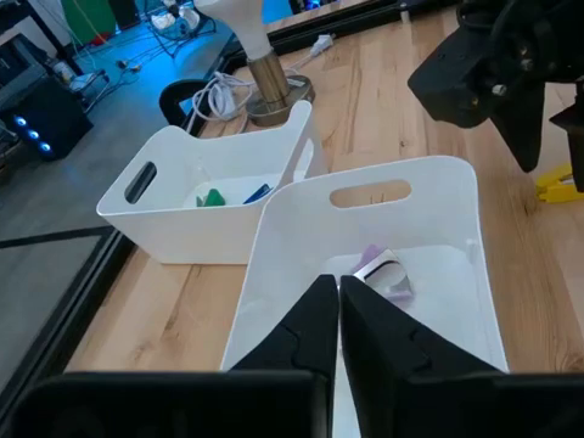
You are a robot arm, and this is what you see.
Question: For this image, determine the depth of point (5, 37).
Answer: 3.22 m

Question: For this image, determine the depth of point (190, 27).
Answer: 3.95 m

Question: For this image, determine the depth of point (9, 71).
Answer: 3.19 m

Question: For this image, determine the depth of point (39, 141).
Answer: 3.08 m

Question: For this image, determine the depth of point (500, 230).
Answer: 0.29 m

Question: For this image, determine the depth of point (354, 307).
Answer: 0.08 m

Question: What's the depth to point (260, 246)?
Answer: 0.25 m

